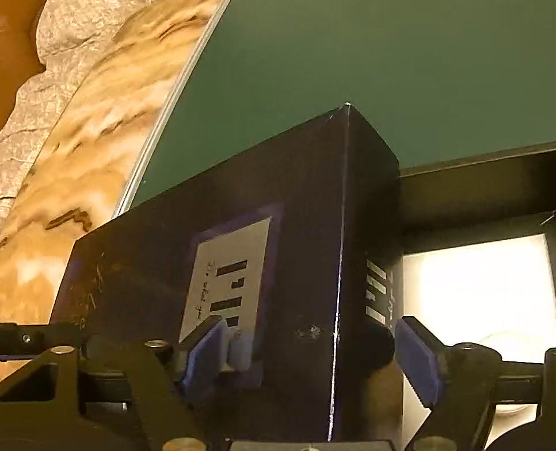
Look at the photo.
1. From this vantage point, how far off is the surface at (386,229), in inches?
6.2in
2. From this vantage point, how far off is the surface at (237,271), in inches?
6.3in
3. From this vantage point, how far off is the surface at (495,13), in inches?
12.6in
4. From this vantage point, how far off is the surface at (156,222), in inches?
8.4in
5. From this vantage point, how far off is the surface at (11,342), in inches?
7.8in
6. From this vantage point, how far off is the surface at (50,231), in inches?
19.6in
